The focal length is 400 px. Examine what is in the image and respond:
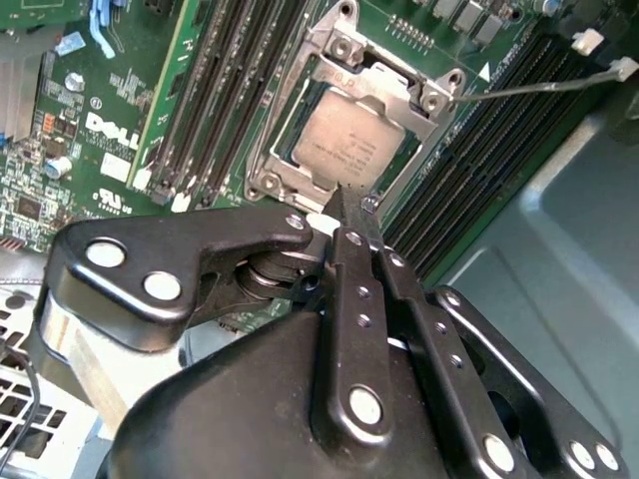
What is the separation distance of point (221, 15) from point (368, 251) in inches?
4.56

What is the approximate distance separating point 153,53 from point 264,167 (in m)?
0.07

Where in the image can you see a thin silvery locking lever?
[540,86]

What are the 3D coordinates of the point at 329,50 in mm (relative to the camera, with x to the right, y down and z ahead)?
(5, -78, 163)

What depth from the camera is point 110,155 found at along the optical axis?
194 mm

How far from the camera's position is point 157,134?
0.17 m

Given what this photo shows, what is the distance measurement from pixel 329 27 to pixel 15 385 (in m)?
0.26

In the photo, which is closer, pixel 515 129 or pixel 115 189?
pixel 515 129

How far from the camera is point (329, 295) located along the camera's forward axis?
9.1 centimetres

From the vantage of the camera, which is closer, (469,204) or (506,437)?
(506,437)

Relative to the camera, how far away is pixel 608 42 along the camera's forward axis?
15.1cm

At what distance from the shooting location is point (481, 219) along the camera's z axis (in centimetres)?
21.0

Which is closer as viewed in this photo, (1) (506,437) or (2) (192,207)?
(1) (506,437)

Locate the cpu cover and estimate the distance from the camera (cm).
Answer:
[398, 92], 16.5 cm

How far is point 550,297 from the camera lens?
16.0cm

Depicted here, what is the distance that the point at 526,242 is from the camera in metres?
0.18

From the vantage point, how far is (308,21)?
161 millimetres

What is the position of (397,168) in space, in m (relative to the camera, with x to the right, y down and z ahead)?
(0.039, -0.034, 0.195)

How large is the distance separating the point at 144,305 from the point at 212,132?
13.6 cm
